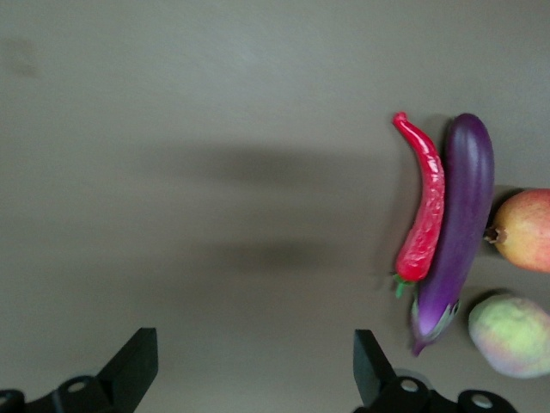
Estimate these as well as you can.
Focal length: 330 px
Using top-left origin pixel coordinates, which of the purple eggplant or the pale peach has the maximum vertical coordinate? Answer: the pale peach
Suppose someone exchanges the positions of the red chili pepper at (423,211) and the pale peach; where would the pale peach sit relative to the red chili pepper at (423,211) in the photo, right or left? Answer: left
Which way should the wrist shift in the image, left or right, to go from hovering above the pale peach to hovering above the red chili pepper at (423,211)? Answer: left
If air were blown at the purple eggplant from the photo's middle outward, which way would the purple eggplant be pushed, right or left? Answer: right
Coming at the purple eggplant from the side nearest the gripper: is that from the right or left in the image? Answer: left
